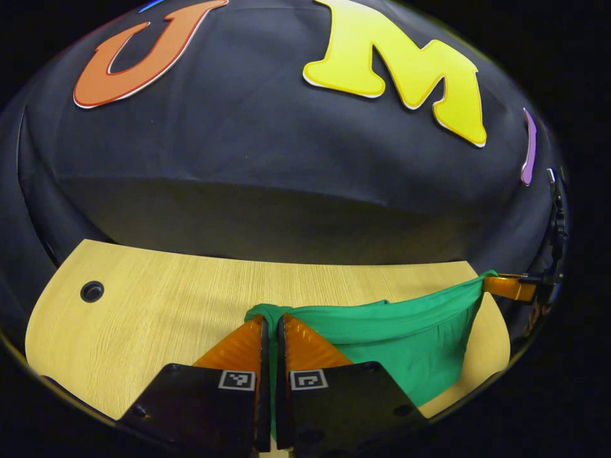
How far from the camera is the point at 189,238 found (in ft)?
1.055

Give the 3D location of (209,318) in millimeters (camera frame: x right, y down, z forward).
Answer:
(-144, 158, 259)

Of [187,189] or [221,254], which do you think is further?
[221,254]

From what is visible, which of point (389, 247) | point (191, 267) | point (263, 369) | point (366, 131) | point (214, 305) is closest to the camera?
point (263, 369)

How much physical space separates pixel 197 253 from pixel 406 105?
45.9cm

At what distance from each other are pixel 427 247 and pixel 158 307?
570 mm

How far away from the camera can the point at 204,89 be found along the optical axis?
0.163 m

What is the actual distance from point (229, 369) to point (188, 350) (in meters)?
0.217

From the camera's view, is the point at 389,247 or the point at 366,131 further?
the point at 389,247

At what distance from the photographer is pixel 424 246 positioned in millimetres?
422

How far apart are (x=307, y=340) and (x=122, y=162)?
0.336m

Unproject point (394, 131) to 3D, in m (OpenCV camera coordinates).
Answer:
(0.123, -0.143, 0.223)

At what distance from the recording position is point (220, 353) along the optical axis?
0.268 feet

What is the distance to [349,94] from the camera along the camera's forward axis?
191mm

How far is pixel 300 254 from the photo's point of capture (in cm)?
38.3

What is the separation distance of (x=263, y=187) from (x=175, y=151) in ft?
0.439

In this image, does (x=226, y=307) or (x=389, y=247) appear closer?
(x=226, y=307)

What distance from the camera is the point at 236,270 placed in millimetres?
360

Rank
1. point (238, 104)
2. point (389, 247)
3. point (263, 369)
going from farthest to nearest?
point (389, 247) → point (238, 104) → point (263, 369)

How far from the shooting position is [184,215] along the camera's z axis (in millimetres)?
283

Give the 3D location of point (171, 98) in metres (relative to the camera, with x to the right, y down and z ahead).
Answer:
(-0.156, -0.188, 0.158)

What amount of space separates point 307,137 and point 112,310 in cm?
42.4

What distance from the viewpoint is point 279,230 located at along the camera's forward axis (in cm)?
32.9
